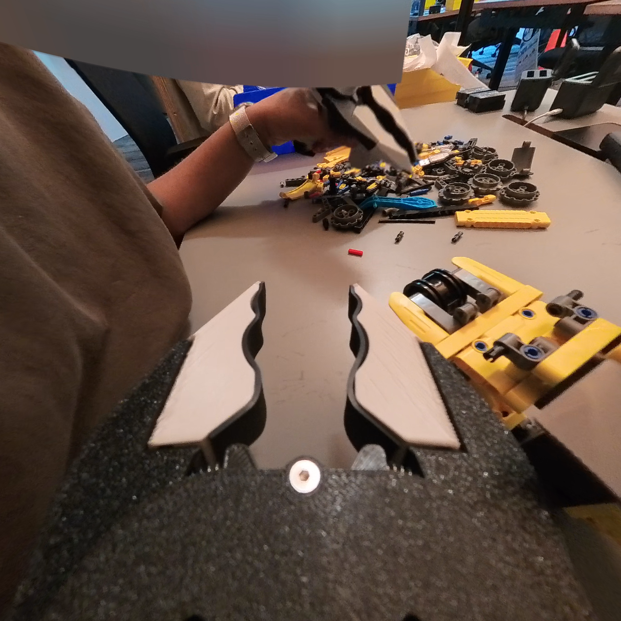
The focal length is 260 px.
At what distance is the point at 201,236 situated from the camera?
35.4cm

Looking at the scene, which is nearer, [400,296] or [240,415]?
[240,415]

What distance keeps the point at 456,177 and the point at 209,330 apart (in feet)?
1.324

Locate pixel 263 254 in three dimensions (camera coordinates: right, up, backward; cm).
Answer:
(-5.6, 6.7, -31.0)

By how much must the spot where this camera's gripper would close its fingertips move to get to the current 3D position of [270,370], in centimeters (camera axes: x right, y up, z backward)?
(-3.2, -6.2, -5.6)

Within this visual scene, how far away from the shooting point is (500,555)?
0.138ft

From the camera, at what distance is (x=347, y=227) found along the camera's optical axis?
31.2cm

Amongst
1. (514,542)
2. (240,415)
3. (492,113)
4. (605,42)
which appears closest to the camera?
(514,542)

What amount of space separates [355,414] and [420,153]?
0.490 metres

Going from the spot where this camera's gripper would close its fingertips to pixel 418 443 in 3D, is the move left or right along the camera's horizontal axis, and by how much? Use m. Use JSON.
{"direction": "right", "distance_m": 0.026}

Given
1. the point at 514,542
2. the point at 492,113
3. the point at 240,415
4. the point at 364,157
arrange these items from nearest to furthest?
the point at 514,542
the point at 240,415
the point at 364,157
the point at 492,113

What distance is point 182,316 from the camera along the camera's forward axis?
0.237 metres

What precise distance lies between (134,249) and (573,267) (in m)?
0.393

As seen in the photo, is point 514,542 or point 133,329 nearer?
point 514,542

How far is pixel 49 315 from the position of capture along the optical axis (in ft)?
0.496

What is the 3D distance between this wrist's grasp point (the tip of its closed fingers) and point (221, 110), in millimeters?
927

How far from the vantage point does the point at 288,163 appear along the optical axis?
484mm

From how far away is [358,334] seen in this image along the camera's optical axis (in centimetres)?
10.2

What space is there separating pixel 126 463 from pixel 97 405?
157 millimetres

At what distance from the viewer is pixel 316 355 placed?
8.36 inches

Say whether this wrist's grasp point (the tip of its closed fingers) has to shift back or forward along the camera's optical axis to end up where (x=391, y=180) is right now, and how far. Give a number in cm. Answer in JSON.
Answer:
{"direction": "forward", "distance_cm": 22.8}

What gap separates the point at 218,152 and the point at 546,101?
66.4 centimetres

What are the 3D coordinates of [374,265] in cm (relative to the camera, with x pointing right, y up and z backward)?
(6.7, 4.8, -27.5)

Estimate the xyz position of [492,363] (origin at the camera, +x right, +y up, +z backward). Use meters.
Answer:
(0.080, -0.023, -0.114)

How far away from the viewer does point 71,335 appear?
0.161m

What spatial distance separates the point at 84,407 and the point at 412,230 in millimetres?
338
